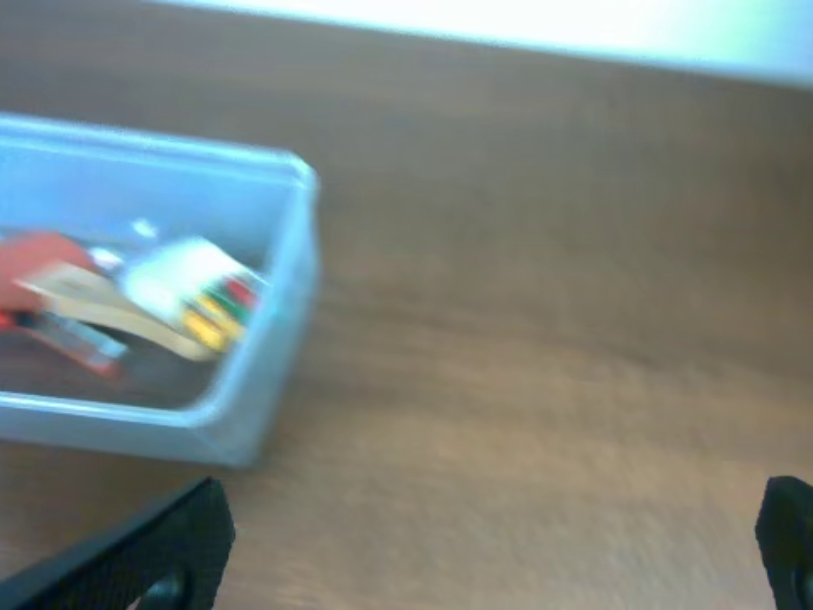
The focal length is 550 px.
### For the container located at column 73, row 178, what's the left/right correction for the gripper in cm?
left by 29.1 centimeters

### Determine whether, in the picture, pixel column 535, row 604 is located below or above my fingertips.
below

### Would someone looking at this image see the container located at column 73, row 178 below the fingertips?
no

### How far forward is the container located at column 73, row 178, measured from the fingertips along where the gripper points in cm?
30.8 centimeters

